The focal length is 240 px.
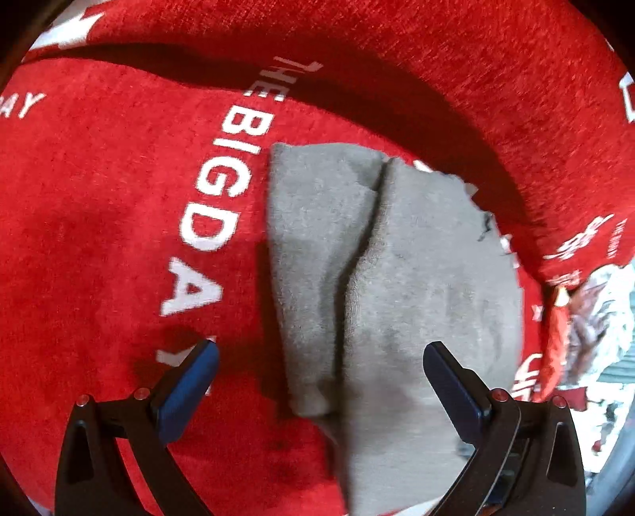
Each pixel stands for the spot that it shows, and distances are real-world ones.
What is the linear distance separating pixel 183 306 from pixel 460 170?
0.329m

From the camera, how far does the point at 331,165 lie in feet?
0.595

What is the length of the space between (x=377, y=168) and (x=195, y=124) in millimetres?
165

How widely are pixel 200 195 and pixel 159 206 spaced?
0.032 meters

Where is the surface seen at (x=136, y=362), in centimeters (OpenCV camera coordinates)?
(-12.5, 6.3, 12.6)

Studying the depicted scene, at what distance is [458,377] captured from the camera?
0.077 meters

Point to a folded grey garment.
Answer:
(397,286)

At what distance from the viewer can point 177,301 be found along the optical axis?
14.0 cm

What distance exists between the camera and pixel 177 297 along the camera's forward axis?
0.140m

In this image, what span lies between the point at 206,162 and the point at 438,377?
0.653 ft

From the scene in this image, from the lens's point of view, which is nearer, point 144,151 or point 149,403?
point 149,403

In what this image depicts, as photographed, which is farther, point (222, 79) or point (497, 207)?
point (497, 207)

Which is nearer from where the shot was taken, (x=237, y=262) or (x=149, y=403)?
(x=149, y=403)

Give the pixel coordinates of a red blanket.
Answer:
(99, 222)

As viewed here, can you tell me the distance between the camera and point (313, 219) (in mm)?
165

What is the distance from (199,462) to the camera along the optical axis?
0.408 ft

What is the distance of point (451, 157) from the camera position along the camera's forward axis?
23.9 cm

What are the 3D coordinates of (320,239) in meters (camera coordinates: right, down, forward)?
(0.001, -0.021, 0.165)

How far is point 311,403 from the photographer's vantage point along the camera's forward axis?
0.142m
